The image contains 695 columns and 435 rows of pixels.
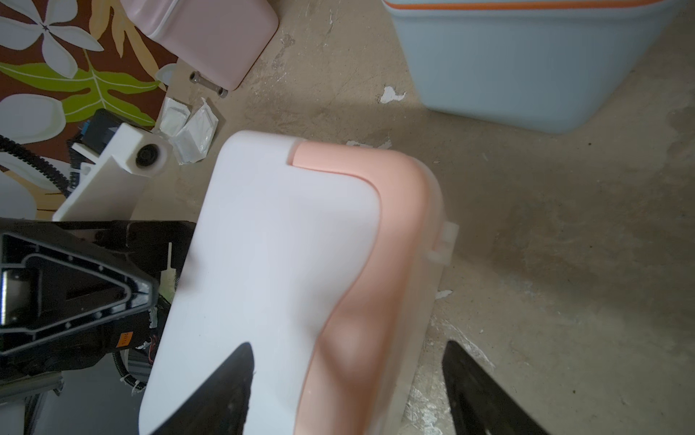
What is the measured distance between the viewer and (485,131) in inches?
9.45

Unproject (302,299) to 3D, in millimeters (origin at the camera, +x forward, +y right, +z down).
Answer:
(121, -21, 38)

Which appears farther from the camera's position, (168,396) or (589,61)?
(168,396)

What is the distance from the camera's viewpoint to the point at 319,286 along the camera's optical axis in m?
0.118

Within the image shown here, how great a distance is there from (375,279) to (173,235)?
0.232 meters

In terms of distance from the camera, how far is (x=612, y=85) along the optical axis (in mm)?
154

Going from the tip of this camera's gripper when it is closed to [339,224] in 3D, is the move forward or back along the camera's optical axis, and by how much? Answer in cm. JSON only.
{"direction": "forward", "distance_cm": 2.3}

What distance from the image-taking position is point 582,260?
19.2cm

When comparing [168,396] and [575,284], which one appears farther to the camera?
[575,284]

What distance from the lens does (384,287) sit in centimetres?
10.4

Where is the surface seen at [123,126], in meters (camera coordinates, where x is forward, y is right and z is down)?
(0.185, -0.168, -0.064)

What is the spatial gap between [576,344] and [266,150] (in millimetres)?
261

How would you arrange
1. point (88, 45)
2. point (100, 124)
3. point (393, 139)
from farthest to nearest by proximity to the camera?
point (88, 45) → point (393, 139) → point (100, 124)

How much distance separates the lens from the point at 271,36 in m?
0.418

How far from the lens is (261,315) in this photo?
0.431ft

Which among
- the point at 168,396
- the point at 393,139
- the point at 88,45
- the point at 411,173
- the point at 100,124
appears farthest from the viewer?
the point at 88,45

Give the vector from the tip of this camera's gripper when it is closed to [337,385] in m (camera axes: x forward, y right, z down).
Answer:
(0.011, -0.004, 0.018)

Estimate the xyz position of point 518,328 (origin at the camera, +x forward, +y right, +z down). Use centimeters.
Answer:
(20.3, 14.4, 8.7)

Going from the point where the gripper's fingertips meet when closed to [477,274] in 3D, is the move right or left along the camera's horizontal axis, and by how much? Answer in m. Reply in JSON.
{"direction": "right", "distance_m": 0.121}

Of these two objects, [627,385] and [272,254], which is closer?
[272,254]

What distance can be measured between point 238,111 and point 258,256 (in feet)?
1.240

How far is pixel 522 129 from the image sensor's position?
0.226 meters

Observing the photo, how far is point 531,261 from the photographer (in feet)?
0.679

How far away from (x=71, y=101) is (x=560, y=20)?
771 millimetres

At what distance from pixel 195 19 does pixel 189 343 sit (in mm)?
396

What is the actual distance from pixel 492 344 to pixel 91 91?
2.649 ft

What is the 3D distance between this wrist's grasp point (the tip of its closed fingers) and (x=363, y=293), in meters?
0.023
